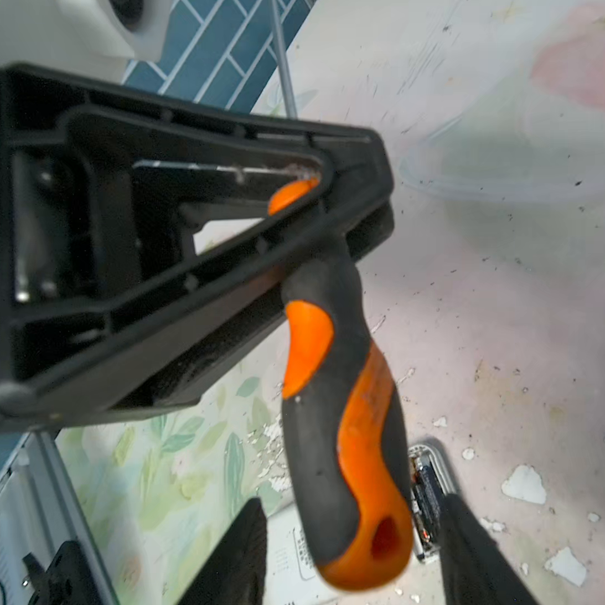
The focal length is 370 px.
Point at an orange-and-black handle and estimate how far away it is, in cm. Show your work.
Location: (343, 417)
Edge pixels: (282, 424), (399, 405)
Span in pixels = √((399 − 282)² + (424 − 405)²) = 119 px
True span ≈ 2.4 cm
Depth = focal length × true span / span in pixels = 370 × 2.4 / 119 = 7.5 cm
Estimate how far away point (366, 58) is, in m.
0.437
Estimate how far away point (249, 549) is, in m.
0.077
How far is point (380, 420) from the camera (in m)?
0.074
